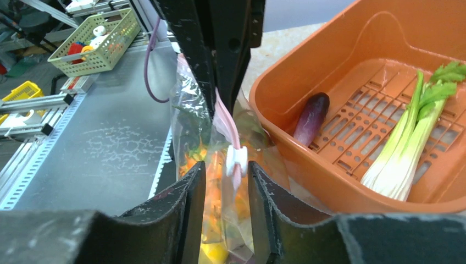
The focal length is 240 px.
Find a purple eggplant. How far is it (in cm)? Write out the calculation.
Pixel: (310, 117)
Edge pixels: (302, 114), (322, 123)
Apparent span = √((322 − 302)² + (123 − 114)²) = 22 px
Physical span ≈ 4.0 cm
Depth = focal length × physical span ÷ apparent span = 240 × 4.0 ÷ 22 = 43.6 cm
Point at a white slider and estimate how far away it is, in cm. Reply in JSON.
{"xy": [236, 160], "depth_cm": 13.4}
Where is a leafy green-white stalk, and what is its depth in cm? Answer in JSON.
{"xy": [407, 149], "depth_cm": 34.9}
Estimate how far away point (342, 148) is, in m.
0.420
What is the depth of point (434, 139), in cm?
38.3
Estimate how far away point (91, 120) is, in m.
0.659
